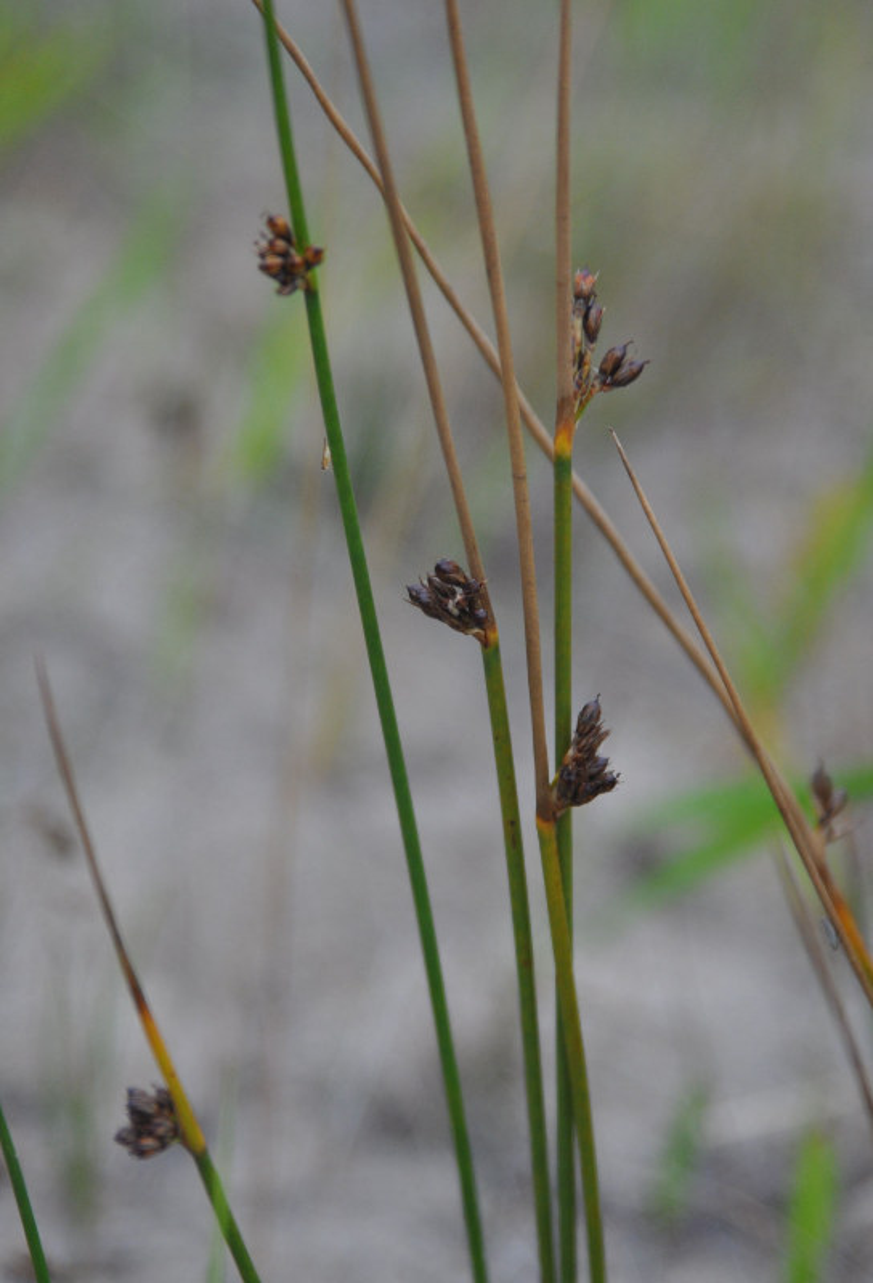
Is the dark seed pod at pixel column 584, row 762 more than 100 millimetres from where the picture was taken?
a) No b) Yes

b) Yes

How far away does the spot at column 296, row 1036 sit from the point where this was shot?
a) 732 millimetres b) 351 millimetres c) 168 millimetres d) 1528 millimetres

b) 351 millimetres

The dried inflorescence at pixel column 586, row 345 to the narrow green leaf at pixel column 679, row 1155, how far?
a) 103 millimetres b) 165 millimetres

b) 165 millimetres

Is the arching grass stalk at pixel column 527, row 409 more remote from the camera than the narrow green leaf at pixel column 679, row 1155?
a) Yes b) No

b) No

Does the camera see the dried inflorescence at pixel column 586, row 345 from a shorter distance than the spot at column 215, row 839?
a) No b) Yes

b) Yes

